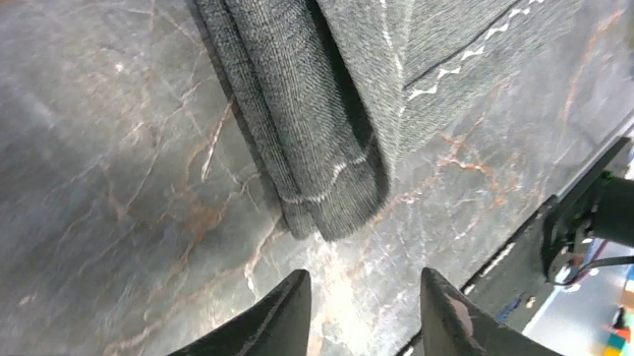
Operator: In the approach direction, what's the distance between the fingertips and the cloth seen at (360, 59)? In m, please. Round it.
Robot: 0.04 m.
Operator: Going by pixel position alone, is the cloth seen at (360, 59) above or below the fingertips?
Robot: Above.
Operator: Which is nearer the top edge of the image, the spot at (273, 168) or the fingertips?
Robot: The spot at (273, 168).
